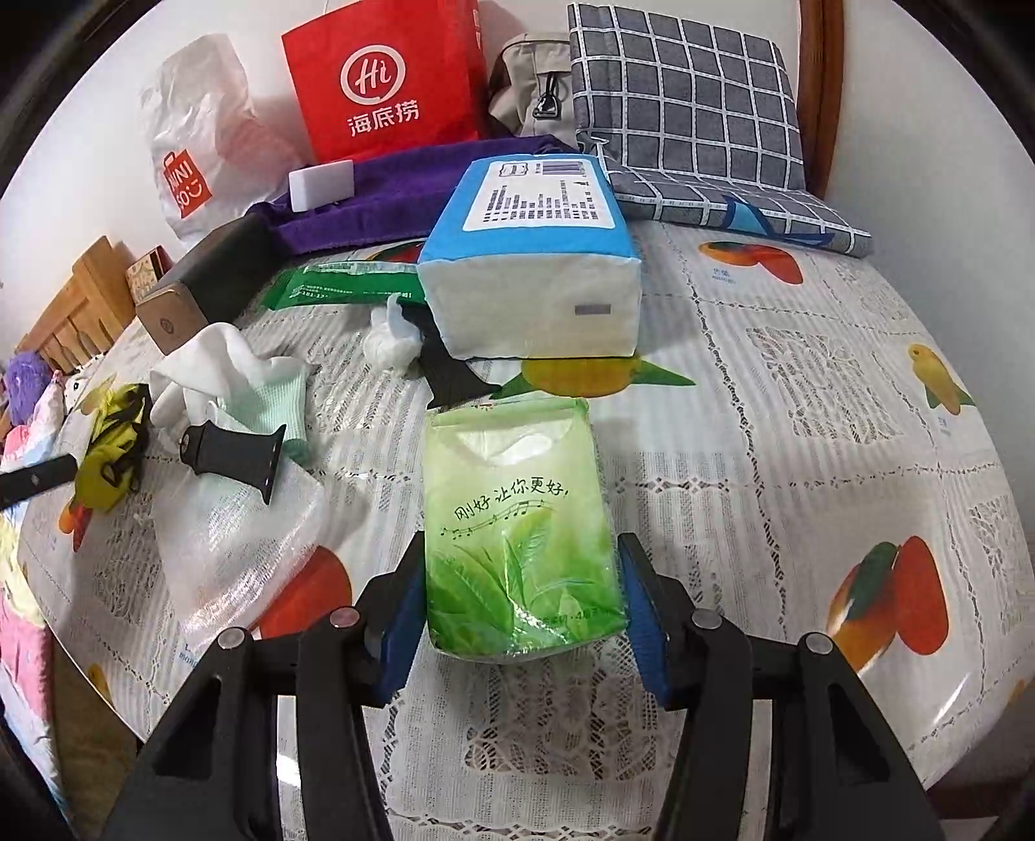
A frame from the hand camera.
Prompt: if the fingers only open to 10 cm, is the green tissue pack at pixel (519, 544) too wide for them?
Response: Nope

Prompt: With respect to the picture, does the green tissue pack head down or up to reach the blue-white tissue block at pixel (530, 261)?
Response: up

